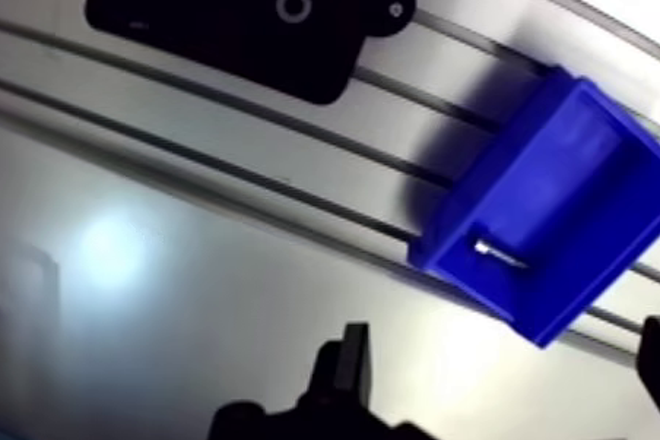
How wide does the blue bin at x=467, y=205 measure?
11.8 centimeters
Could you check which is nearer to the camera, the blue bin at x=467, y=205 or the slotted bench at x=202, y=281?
The blue bin
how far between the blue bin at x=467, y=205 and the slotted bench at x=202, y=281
23.2 centimeters
